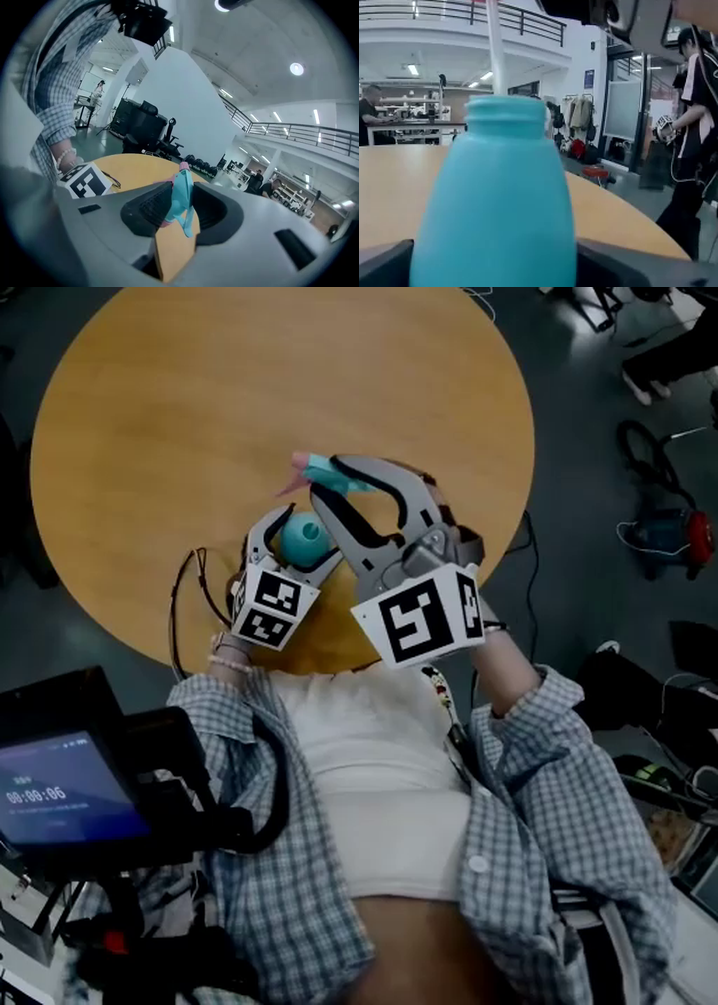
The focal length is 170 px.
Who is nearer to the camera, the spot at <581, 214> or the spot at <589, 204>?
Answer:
spot at <581, 214>
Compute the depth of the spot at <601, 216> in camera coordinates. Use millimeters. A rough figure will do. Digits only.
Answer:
274
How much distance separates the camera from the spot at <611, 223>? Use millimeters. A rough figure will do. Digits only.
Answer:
256
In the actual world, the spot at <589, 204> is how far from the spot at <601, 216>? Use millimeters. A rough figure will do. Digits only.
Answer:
43
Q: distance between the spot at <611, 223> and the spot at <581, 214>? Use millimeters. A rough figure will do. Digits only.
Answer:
48
